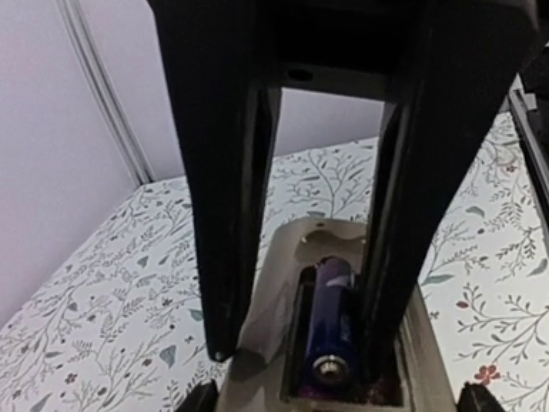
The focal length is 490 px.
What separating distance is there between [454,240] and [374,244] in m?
0.394

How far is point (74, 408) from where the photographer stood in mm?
434

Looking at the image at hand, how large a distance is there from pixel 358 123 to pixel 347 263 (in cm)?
69.6

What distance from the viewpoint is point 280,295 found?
11.7cm

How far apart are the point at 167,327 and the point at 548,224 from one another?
413 mm

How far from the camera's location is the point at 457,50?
0.075 metres

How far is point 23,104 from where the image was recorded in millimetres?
753

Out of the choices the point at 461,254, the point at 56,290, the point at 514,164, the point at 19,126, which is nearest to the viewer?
the point at 461,254

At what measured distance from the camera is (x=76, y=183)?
2.783 ft

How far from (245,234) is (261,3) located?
43 millimetres

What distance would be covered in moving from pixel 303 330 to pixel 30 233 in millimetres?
753

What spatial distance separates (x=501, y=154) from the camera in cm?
55.8

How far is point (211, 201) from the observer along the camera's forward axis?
0.087 meters

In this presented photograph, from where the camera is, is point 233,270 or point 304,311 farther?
point 304,311

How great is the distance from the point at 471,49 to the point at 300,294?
2.68 inches

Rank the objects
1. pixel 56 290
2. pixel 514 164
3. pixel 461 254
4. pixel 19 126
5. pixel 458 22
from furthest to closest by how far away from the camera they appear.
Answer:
pixel 19 126 → pixel 56 290 → pixel 514 164 → pixel 461 254 → pixel 458 22

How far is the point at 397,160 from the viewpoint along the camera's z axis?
3.27 inches

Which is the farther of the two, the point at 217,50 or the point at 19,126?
the point at 19,126

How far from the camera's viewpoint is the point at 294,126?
83.4 centimetres

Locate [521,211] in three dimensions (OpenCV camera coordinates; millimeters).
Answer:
(247, 9, 447)

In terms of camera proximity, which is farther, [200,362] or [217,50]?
[200,362]

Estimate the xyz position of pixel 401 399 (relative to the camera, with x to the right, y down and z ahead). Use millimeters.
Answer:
(23, 37, 85)

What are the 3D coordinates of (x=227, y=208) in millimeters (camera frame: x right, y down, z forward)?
(-8, 1, 87)
